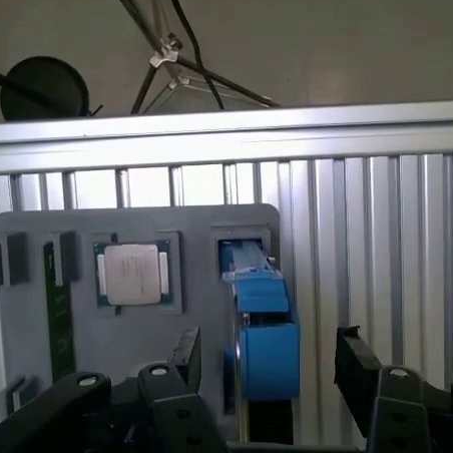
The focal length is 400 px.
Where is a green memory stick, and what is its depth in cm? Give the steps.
Location: (60, 308)
Edges: (48, 312), (72, 310)
Size in pixels = √((72 − 48)² + (312 − 310)²) = 24 px
Actual size ≈ 1.7 cm
Depth = focal length × actual size ÷ size in pixels = 400 × 1.7 ÷ 24 = 28.3 cm
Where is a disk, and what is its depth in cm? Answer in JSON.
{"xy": [269, 359], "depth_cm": 13.3}
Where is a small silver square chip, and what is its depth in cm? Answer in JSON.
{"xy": [131, 273], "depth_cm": 27.0}
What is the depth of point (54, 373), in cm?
26.8
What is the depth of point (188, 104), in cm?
102.4
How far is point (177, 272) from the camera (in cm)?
27.4
